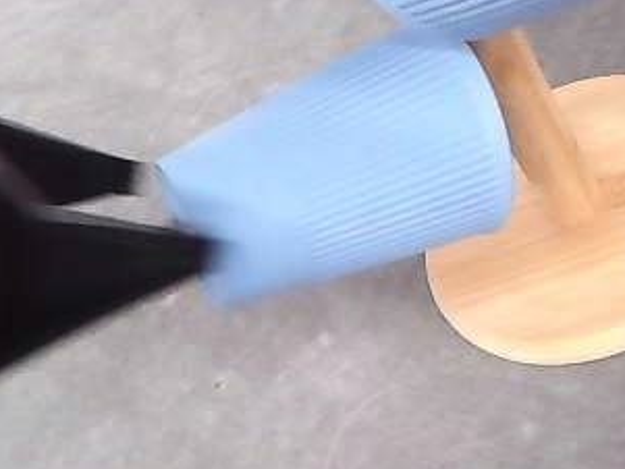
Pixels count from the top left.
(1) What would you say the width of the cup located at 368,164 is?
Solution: 6.7 cm.
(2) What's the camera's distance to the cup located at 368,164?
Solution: 30.3 cm.
